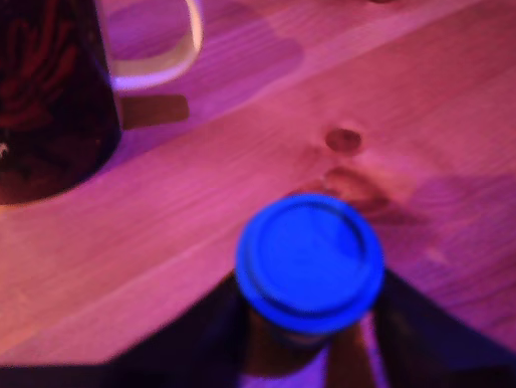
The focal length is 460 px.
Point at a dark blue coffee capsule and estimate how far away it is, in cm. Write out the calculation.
Location: (309, 263)
Opposite edges: (261, 313), (359, 215)
Span in pixels = sqrt((359 - 261)^2 + (313 - 215)^2) = 139 px
Physical span ≈ 3.1 cm
Depth = focal length * physical span / span in pixels = 460 * 3.1 / 139 = 10.3 cm
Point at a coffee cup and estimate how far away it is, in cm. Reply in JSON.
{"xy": [28, 81], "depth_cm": 12.1}
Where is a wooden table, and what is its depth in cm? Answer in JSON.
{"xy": [468, 111], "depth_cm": 19.9}
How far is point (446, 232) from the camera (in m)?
0.162
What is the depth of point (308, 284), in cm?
9.5
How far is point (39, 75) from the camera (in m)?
0.122
